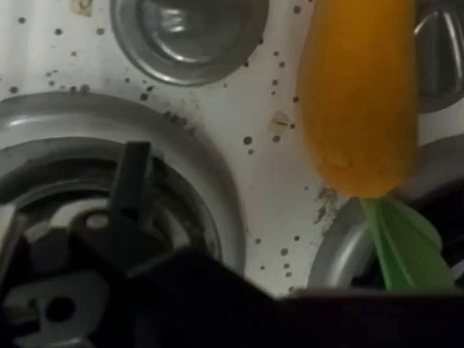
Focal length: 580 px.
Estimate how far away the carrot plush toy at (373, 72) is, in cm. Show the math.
Real span ≈ 4.2 cm
Endpoints: (298, 81), (416, 68)
Span in pixels = √((416 − 298)² + (81 − 68)²) = 119 px
Depth = focal length × real span / span in pixels = 580 × 4.2 / 119 = 20.5 cm
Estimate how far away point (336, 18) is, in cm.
20.4
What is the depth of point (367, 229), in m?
0.239
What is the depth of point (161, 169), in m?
0.212
